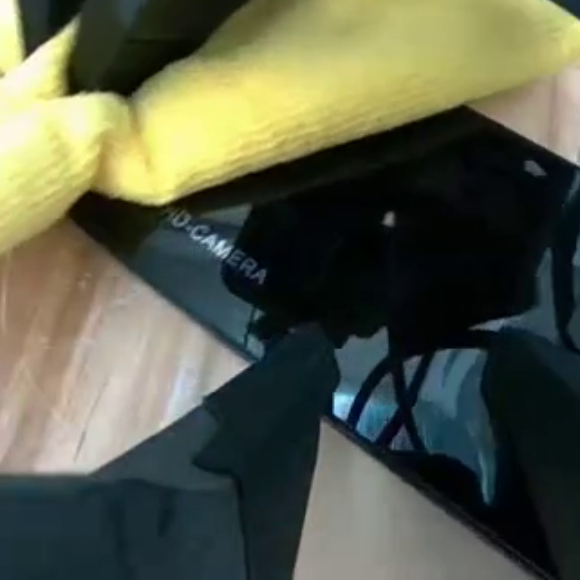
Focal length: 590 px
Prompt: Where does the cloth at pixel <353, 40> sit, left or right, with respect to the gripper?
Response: left

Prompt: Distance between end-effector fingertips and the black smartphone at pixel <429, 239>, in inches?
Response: about 1.0 in

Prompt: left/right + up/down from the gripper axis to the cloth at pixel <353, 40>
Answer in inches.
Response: 0.5 in left, 2.2 in up

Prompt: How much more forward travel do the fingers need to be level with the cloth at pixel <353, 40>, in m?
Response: about 0.038 m

